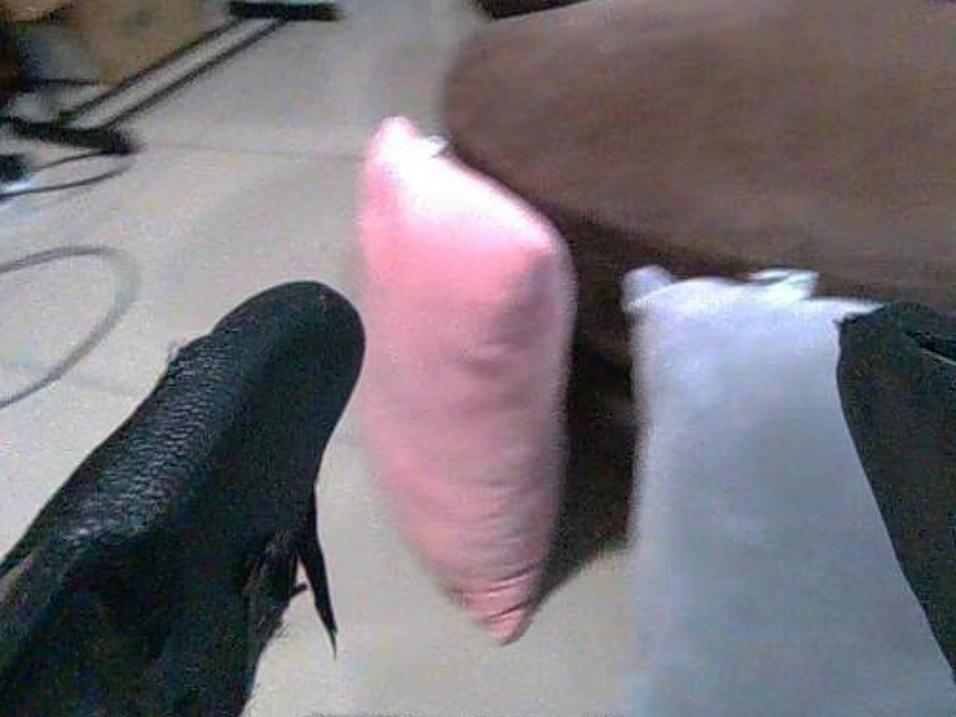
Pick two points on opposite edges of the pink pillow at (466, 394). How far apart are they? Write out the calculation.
True size ≈ 36.8 cm
Endpoints: (466, 169), (466, 608)
Size in pixels = 608 − 169 = 439 px
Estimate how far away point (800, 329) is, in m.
0.413
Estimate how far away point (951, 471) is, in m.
0.077
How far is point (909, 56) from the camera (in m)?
0.506
